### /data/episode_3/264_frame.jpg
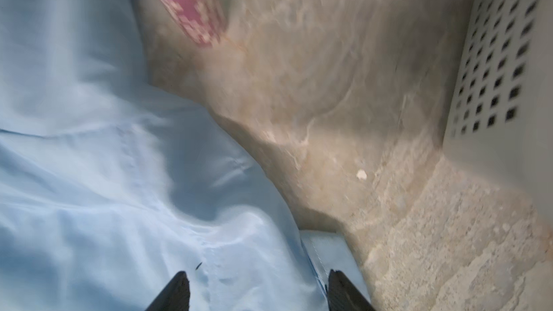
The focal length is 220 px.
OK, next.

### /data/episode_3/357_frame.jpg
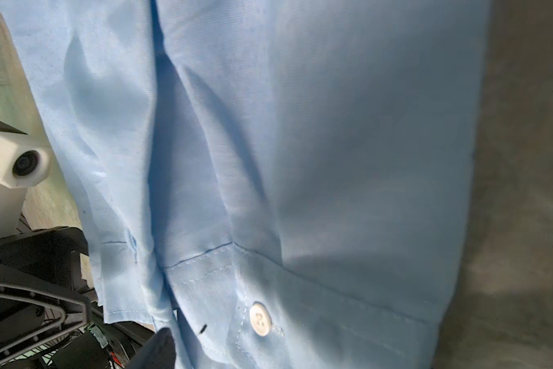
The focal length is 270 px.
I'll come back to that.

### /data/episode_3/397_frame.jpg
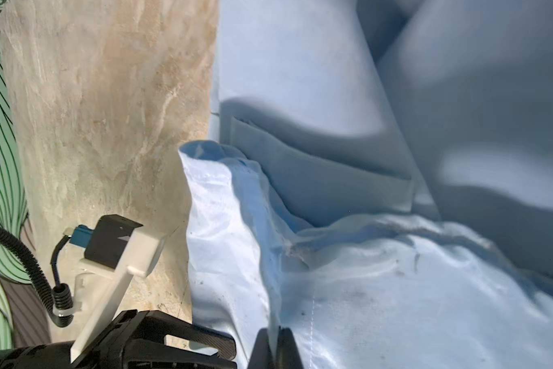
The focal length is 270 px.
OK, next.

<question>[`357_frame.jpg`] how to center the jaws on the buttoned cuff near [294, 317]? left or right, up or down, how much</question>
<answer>Right by 0.8cm; up by 0.9cm</answer>
